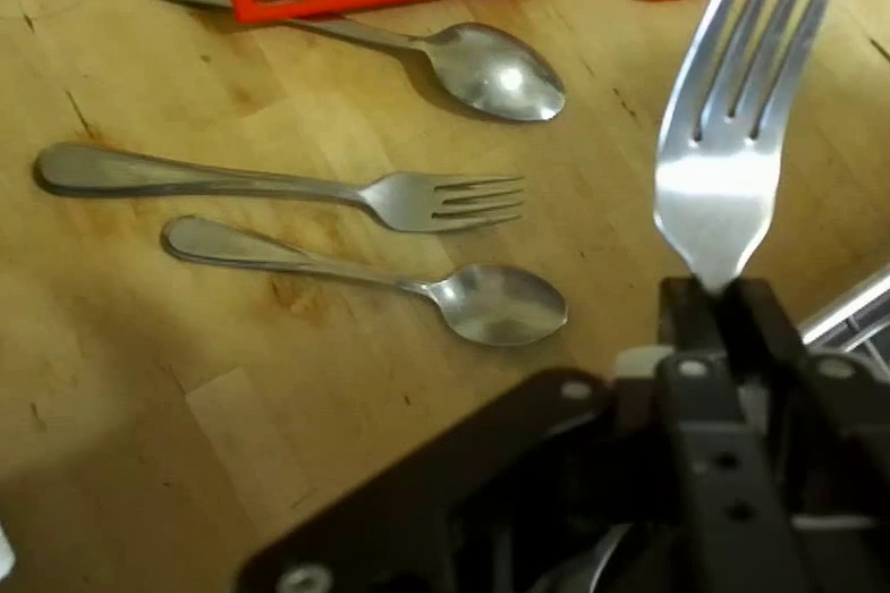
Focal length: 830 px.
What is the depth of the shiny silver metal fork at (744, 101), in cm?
15.9
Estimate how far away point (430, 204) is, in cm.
36.1
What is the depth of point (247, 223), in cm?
35.0
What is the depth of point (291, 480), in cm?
32.6
